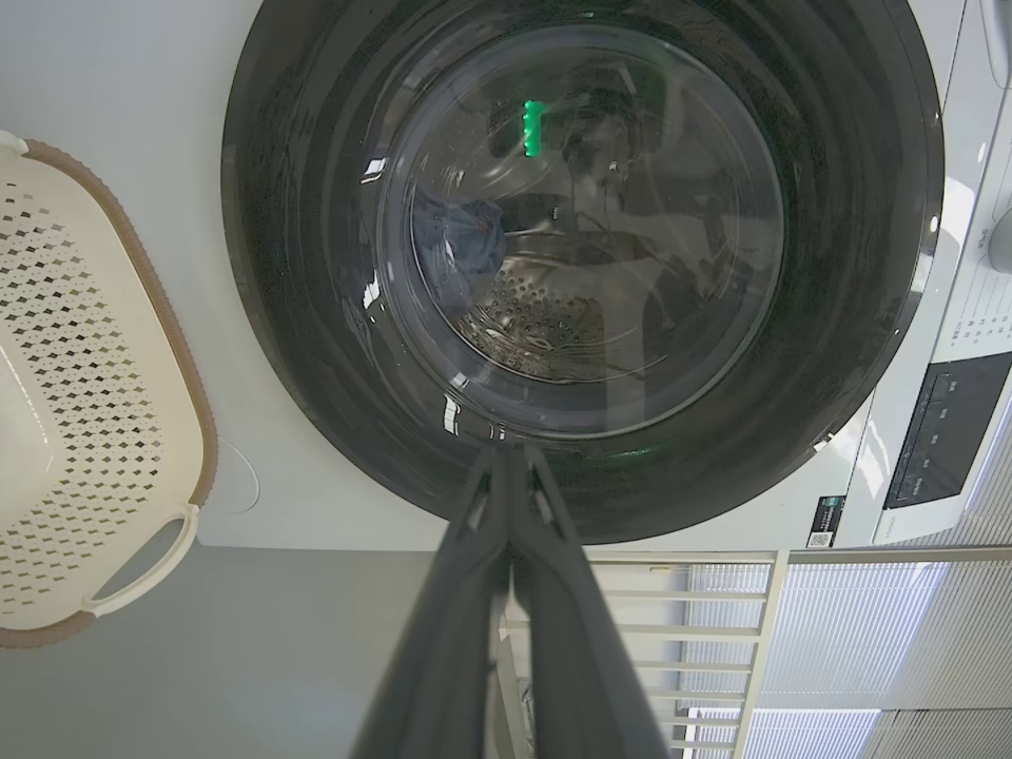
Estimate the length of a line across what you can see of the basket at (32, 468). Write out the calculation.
Real span ≈ 30.4 cm
Endpoints: (32, 142), (32, 645)
Span in pixels = 645 − 142 = 503 px
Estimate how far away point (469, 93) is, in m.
0.345
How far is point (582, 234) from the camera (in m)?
0.398
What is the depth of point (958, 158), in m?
0.310
